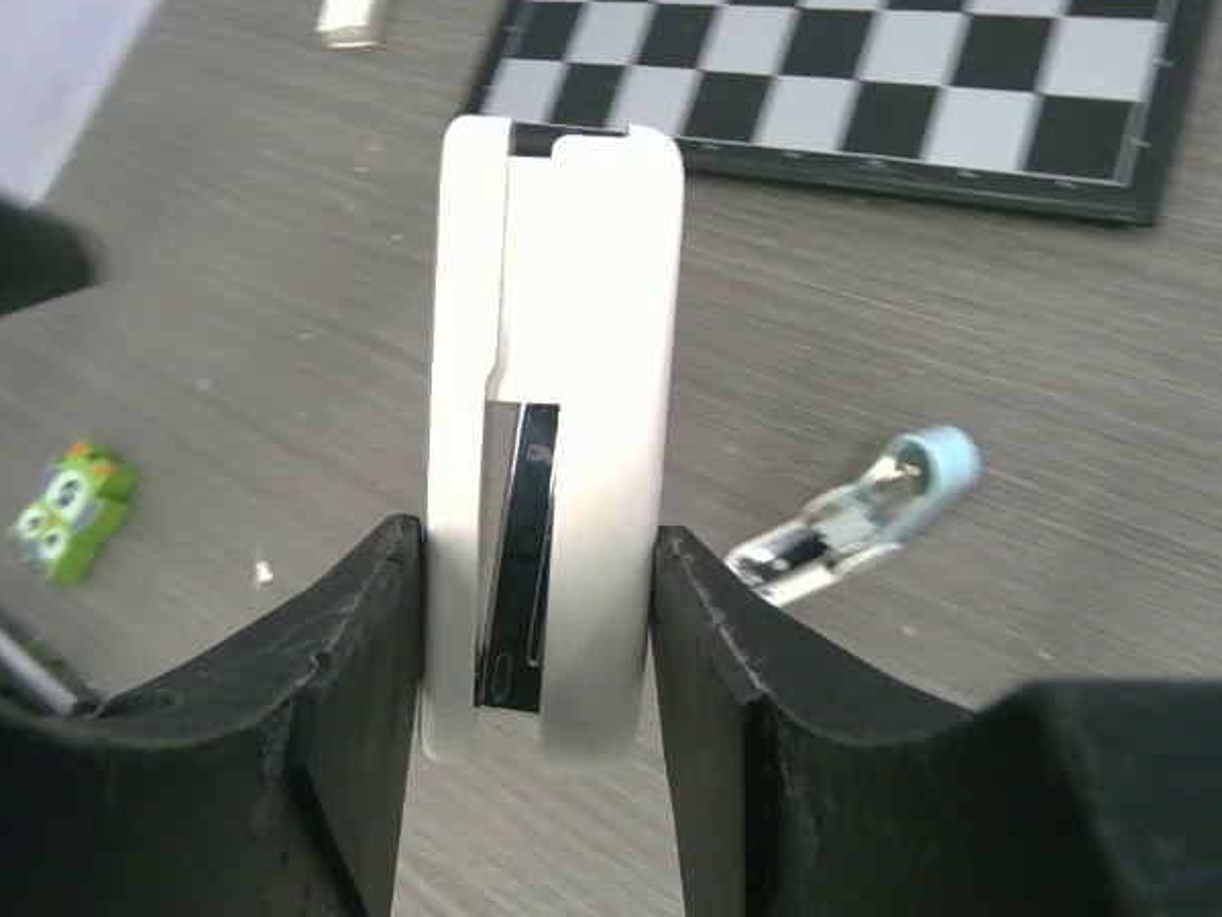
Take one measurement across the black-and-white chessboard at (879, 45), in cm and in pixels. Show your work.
Physical size ≈ 30.8 cm
Edge pixels: (507, 2), (1189, 82)
Size in the image = √((1189 - 507)² + (82 - 2)²) = 687 px
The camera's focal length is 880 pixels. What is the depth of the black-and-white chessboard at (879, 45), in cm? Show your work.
Depth = focal length × physical size / size in the image = 880 × 30.8 / 687 = 39.5 cm
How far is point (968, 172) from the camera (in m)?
0.346
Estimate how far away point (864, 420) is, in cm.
35.3
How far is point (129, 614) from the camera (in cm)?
46.4
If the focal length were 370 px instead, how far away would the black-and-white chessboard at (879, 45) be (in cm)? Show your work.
Depth = focal length × physical size / size in the image = 370 × 30.8 / 687 = 16.6 cm
